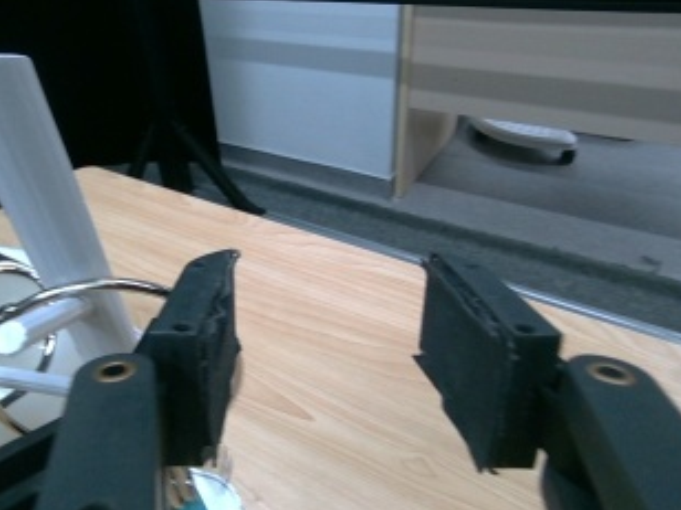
How far does the surface at (211, 109) sit from the surface at (191, 144)?
A: 0.3 feet B: 0.6 feet
Answer: B
Checking: how far is the surface at (211, 109) from my camera right now?
A: 3.8 feet B: 1.8 feet C: 2.6 feet D: 5.6 feet
Answer: D
For this image, determine the depth of the surface at (228, 436).
A: 1.0 feet B: 3.4 feet C: 1.8 feet
Answer: A
Could you estimate how far the surface at (244, 261) is from the camera?
A: 3.1 feet B: 0.7 feet C: 6.3 feet D: 1.5 feet
Answer: D
Which is further into the scene, the surface at (432, 36) or the surface at (71, 239)?
A: the surface at (71, 239) B: the surface at (432, 36)
Answer: B
What's the range from the camera to the surface at (498, 239)?
A: 11.5 feet B: 4.8 feet C: 7.5 feet
Answer: B
How far into the scene is the surface at (191, 144), counting from the camera?
A: 5.2 feet B: 2.7 feet
Answer: A
How far off is the surface at (432, 36) from the surface at (498, 239)?
A: 4.2 feet B: 0.9 feet C: 0.4 feet D: 2.0 feet
Answer: D
